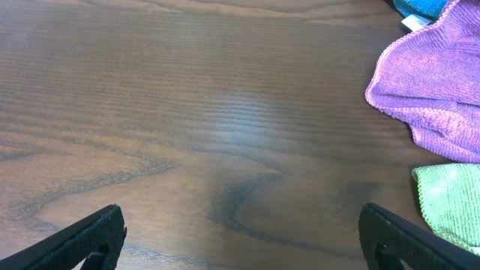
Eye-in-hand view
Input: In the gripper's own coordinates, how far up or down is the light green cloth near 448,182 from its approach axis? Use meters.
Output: The gripper should go 0.034 m down.
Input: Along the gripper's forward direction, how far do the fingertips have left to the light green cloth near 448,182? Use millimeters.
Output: Approx. 74 mm.
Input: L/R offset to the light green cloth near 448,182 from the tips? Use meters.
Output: About 0.153 m to the right, I think.
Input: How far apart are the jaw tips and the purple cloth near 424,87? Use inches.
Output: 7.9 in, roughly.
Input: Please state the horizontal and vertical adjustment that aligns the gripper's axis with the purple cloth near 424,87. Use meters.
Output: Move 0.153 m to the right and 0.024 m up.
